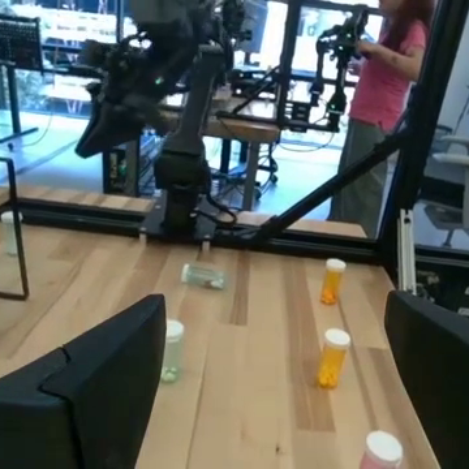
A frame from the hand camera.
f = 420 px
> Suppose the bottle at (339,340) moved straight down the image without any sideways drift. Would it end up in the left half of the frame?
no
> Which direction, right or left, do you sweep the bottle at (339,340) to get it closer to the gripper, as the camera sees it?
left
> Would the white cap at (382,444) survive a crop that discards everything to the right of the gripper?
no
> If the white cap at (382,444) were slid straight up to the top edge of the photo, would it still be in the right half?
yes
